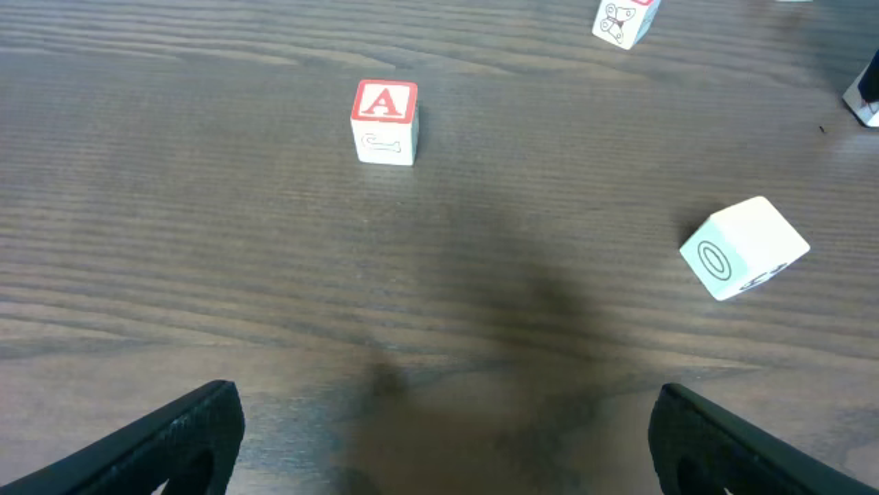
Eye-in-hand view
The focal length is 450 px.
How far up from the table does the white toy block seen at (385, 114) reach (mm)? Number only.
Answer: 33
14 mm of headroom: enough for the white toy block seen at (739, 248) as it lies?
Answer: No.
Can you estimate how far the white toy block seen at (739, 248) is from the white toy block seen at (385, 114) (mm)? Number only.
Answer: 166
